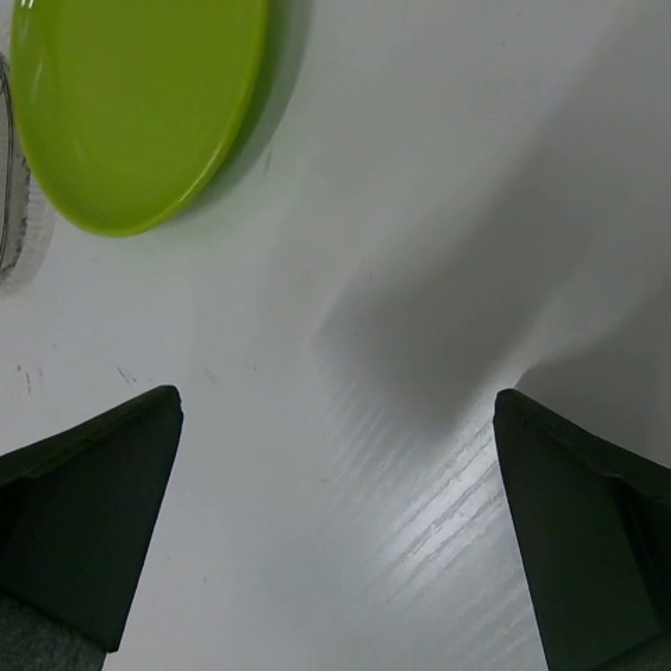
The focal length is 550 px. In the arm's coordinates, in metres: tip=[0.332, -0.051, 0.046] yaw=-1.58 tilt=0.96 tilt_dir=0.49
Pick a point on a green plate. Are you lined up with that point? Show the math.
Green plate: pixel (130, 90)
Where the gripper would land if it went straight down: (391, 387)
Error right in the picture ≈ -0.117 m
Error up in the picture ≈ 0.113 m
Picture right, in the arm's axes = (cos(yaw), sin(yaw)) = (cos(-1.58), sin(-1.58)) = (-0.009, -1.000)
Picture up, in the arm's axes = (-sin(yaw), cos(yaw)) = (1.000, -0.009)
Move = error right · picture right + error up · picture up = -0.117 · (-0.009, -1.000) + 0.113 · (1.000, -0.009) = (0.114, 0.116) m
Goal = tip + move = (0.332, -0.051) + (0.114, 0.116) = (0.446, 0.065) m
Distance to move = √(0.114² + 0.116²) = 0.163 m
Lined up (within 0.02 m)? 0.163 ≥ 0.02, so no
